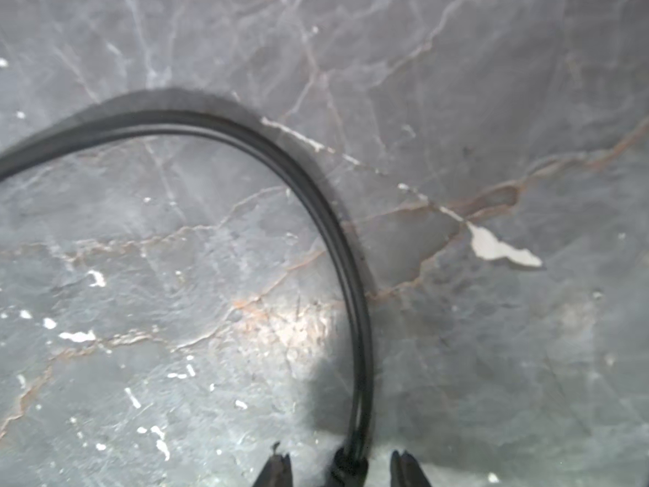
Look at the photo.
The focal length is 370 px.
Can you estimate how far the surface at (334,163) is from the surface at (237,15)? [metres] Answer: 0.035 m
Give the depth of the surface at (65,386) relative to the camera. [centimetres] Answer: 12.8 cm
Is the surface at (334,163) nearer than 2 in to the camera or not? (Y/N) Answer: N
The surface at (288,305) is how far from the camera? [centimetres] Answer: 9.6 cm
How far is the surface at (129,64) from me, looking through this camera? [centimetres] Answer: 9.0 cm
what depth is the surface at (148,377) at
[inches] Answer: 4.6 in
